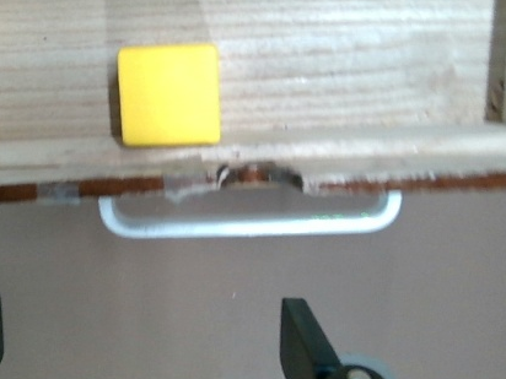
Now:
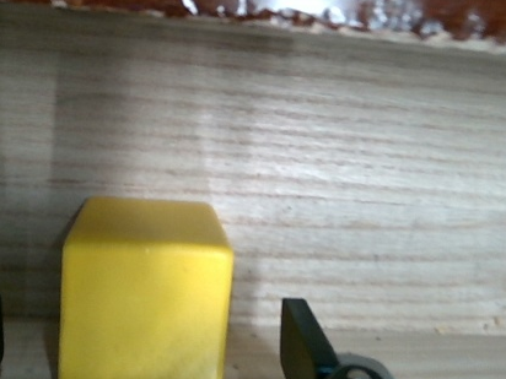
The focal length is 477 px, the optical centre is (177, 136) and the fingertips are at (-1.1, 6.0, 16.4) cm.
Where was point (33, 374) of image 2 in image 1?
[109, 148]
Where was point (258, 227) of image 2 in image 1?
[246, 59]
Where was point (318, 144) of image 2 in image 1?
out of view
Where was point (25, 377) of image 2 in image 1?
[105, 149]
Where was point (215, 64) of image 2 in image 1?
out of view
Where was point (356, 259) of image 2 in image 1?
[318, 76]
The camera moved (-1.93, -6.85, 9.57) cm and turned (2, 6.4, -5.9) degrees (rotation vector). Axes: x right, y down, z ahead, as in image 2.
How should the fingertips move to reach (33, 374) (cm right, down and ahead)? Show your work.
In image 1: (109, 148)
Lens distortion: small
Without the rotation = (109, 148) rotated by (-2, -6.4, 5.9) degrees = (52, 155)
Shift in y = 155 - 374 = -219 px
Pixels from centre = 155 - 136 = 19 px
Depth = (focal length × move down - pixels from centre × move ahead) / shift = (477 × (-6.85) - 19 × 9.57) / (-219) = (-3267.45 - 181.83) / (-219) = -3449.28 / (-219) = 15.8 cm
Right of the camera = (x - centre x) × depth / focal length = (33 - 177) × 15.8 / 477 = -4.8 cm
Down from the camera = (y - centre y) × depth / focal length = (374 - 136) × 15.8 / 477 = 7.9 cm
Offset = (right, down, depth) - fingertips = (-4.8, 7.9, 15.8) - (-1.1, 6.0, 16.4) = (-3.7, 1.9, -0.6) cm
Between the fingers? no
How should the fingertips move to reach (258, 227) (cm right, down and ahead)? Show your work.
In image 1: (246, 59)
Lens distortion: small
Without the rotation = (246, 59) rotated by (-2, -6.4, 5.9) degrees = (199, 81)
Shift in y = 81 - 227 = -146 px
Pixels from centre = 81 - 136 = -55 px
Depth = (focal length × move down - pixels from centre × move ahead) / shift = (477 × (-6.85) - (-55) × 9.57) / (-146) = (-3267.45 - (-526.35)) / (-146) = -2741.1 / (-146) = 18.8 cm
Right of the camera = (x - centre x) × depth / focal length = (258 - 177) × 18.8 / 477 = 3.2 cm
Down from the camera = (y - centre y) × depth / focal length = (227 - 136) × 18.8 / 477 = 3.6 cm
Offset = (right, down, depth) - fingertips = (3.2, 3.6, 18.8) - (-1.1, 6.0, 16.4) = (4.3, -2.4, 2.4) cm
Between the fingers? no
